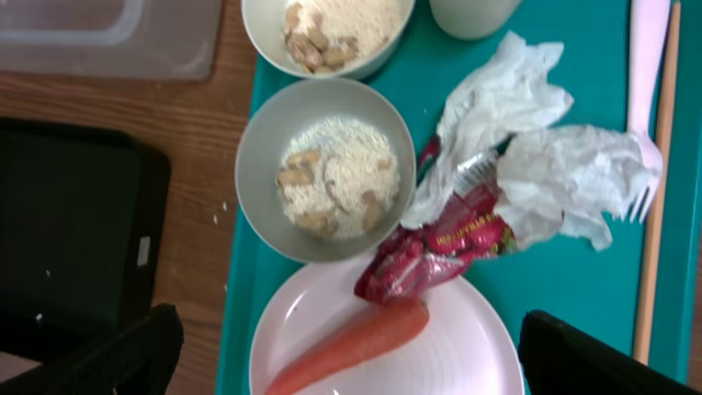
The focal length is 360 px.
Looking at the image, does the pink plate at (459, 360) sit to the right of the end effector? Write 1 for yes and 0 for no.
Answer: 1
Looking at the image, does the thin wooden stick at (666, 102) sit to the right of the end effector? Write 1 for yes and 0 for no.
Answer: 1
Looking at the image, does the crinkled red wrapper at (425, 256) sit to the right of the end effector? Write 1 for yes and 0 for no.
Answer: 1
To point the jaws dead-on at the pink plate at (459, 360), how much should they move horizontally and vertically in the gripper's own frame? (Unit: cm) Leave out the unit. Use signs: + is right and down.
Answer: [7.4, 13.6]
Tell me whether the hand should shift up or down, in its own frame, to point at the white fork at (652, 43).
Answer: up
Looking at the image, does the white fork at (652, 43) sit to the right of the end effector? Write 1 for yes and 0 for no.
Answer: 1
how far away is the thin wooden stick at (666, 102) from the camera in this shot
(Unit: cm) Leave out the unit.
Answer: 22.7
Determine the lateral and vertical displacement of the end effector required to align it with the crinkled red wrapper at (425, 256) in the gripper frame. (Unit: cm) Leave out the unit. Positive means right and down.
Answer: [4.2, 4.8]
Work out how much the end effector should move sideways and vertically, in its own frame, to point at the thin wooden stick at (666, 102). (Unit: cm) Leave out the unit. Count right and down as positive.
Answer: [20.3, -2.7]
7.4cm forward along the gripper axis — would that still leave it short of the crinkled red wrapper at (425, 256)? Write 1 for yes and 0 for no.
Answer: 1
